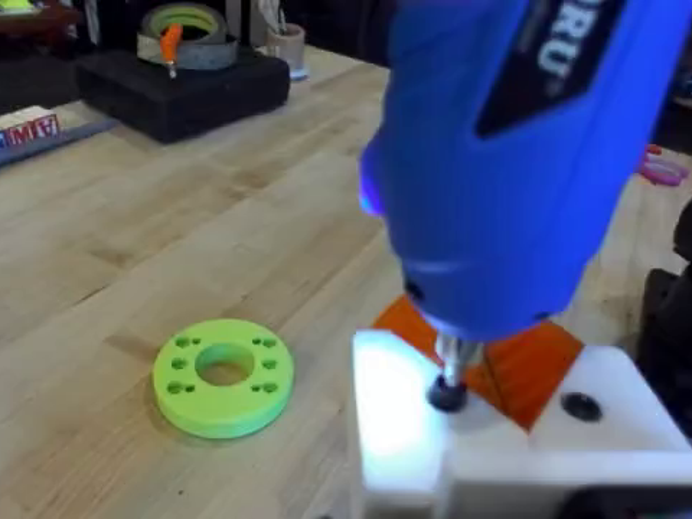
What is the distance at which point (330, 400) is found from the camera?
1.149 feet

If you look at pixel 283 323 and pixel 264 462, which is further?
pixel 283 323

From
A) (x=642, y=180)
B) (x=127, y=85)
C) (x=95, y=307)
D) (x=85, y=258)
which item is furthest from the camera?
(x=642, y=180)

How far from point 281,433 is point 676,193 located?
24.57 inches

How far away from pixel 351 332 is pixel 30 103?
2.658 metres

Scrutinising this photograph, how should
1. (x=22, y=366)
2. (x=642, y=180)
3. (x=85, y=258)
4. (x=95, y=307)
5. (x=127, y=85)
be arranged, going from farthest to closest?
(x=642, y=180)
(x=127, y=85)
(x=85, y=258)
(x=95, y=307)
(x=22, y=366)

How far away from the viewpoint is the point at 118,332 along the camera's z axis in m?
0.371

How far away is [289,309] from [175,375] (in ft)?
0.379

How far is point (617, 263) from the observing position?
21.26 inches

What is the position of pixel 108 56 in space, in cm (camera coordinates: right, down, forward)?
(-29.8, -25.4, 65.1)

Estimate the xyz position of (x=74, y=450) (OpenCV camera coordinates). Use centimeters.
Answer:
(-15.6, 11.0, 29.5)

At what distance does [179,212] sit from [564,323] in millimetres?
365

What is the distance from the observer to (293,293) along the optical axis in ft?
1.416

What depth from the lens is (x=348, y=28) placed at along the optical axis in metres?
1.678

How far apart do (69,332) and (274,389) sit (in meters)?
0.156

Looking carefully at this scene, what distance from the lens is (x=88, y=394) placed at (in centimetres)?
32.7

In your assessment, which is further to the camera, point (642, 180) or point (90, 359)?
point (642, 180)

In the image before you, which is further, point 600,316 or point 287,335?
point 600,316

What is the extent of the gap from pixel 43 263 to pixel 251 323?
0.628 ft

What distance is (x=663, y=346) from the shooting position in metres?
0.414

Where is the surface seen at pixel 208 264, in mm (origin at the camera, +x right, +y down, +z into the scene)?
(-119, 4, 448)

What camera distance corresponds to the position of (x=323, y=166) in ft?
2.051

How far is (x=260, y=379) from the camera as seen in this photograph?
1.088ft
